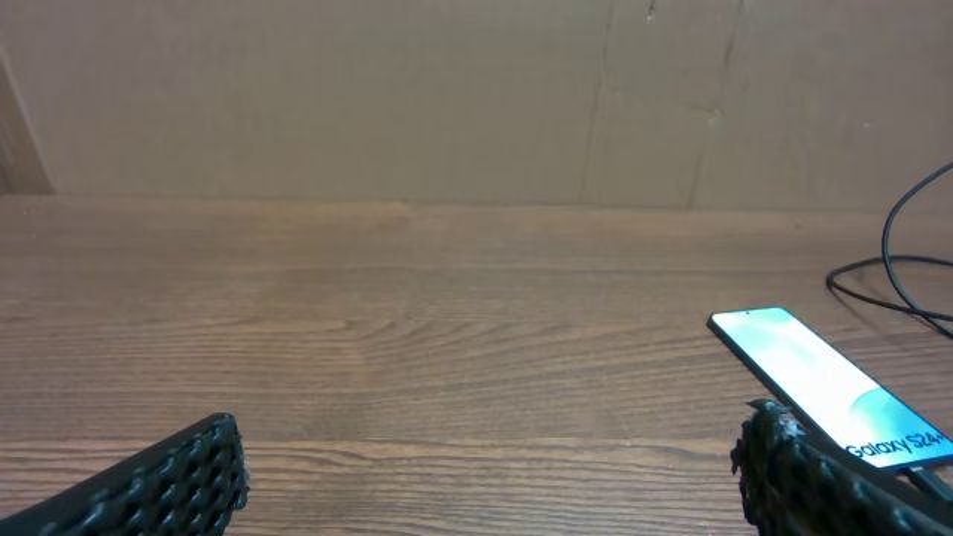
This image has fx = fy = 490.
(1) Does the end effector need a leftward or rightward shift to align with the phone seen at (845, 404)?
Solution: right
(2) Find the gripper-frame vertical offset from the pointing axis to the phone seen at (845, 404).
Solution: 6.0 inches down
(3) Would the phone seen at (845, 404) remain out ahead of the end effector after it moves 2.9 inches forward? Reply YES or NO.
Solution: YES
